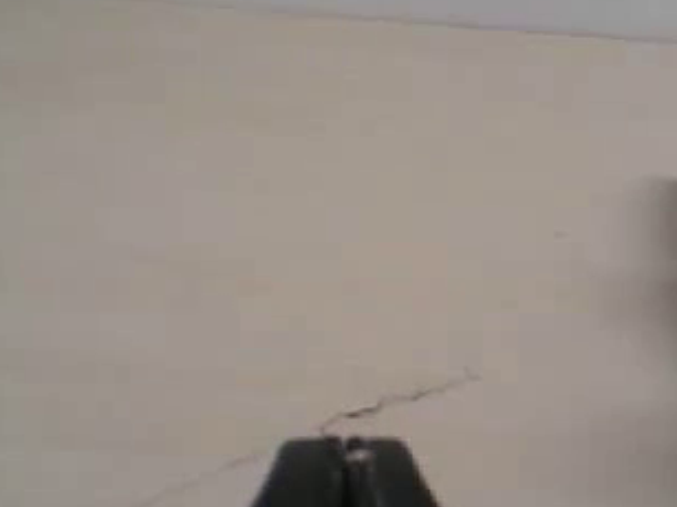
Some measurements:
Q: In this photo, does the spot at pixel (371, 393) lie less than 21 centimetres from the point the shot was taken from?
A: nope
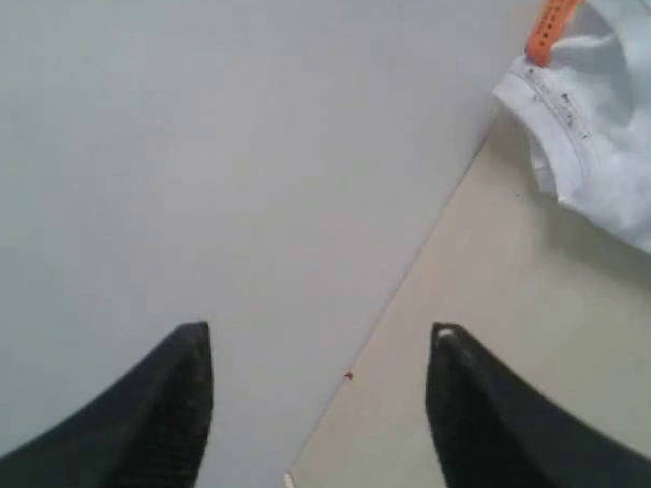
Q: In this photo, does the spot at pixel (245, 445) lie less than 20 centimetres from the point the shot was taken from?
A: nope
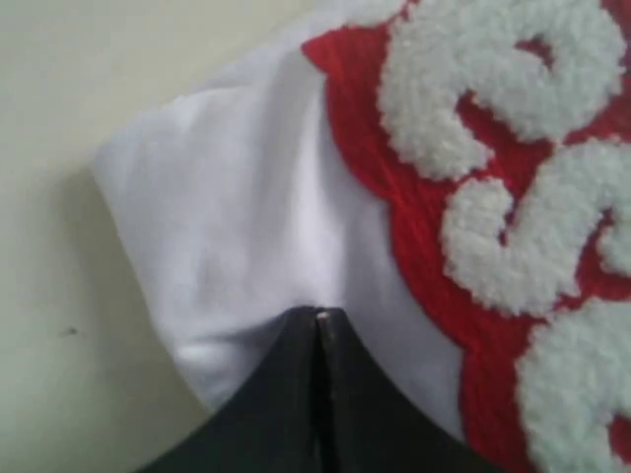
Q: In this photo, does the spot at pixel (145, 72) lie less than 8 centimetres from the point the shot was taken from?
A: nope
